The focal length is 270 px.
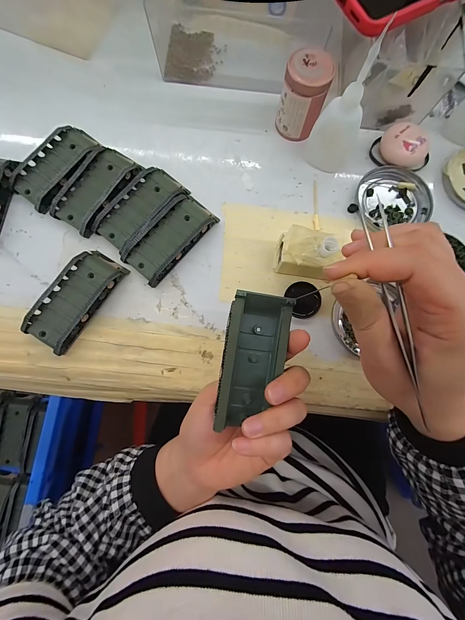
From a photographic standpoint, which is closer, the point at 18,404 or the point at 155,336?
the point at 155,336

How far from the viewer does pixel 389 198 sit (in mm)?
300

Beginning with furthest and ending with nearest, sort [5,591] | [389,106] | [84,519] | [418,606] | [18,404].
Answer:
[18,404], [389,106], [84,519], [5,591], [418,606]

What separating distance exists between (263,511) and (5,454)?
1.297 ft

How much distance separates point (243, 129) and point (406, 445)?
351 millimetres

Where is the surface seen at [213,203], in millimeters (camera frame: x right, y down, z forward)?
(-20, -113, 292)

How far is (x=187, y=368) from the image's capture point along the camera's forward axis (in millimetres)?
259

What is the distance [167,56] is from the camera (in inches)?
12.55

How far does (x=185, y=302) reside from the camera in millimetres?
273

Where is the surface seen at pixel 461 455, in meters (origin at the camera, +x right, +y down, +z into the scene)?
(0.159, 0.101, 0.190)

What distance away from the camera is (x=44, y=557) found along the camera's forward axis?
0.223m

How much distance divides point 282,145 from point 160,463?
1.136ft

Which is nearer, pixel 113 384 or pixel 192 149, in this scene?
pixel 113 384

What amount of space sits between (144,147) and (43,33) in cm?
19.5

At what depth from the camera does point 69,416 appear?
16.08 inches

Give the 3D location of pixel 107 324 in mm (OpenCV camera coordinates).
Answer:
(-119, 14, 263)

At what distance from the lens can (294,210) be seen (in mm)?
294

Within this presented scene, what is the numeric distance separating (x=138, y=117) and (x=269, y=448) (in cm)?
36.4

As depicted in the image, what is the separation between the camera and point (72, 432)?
0.411 metres

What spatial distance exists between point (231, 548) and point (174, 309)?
191 millimetres

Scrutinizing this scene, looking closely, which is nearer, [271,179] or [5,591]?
[5,591]

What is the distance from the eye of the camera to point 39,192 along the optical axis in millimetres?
277

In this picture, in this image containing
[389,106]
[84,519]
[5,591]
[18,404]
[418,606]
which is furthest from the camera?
[18,404]
